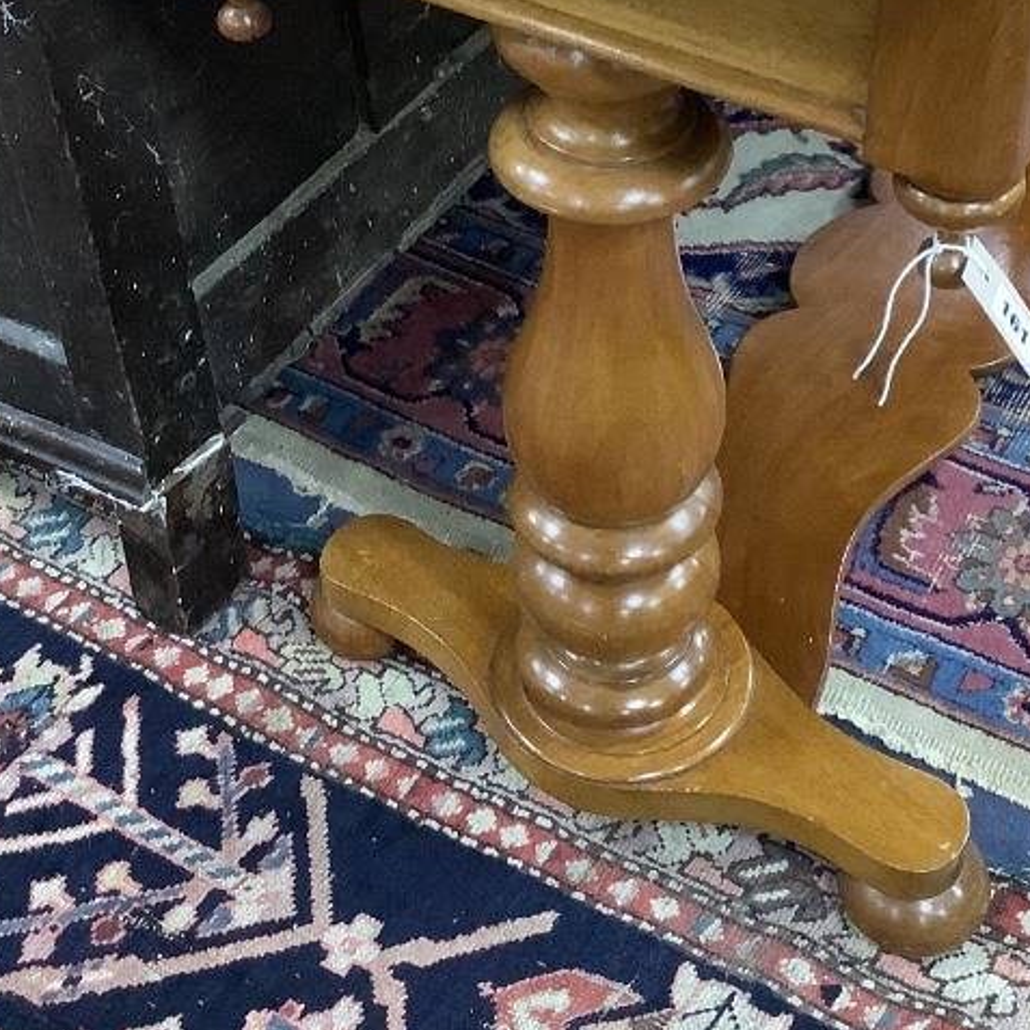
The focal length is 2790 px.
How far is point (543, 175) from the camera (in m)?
1.326
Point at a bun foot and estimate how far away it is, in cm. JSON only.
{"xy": [920, 914], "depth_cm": 149.8}
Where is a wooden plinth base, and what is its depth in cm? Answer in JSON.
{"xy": [720, 784], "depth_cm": 153.1}
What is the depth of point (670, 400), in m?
1.425
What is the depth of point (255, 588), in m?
1.732
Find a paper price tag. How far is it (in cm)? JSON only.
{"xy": [1011, 320], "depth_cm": 137.0}
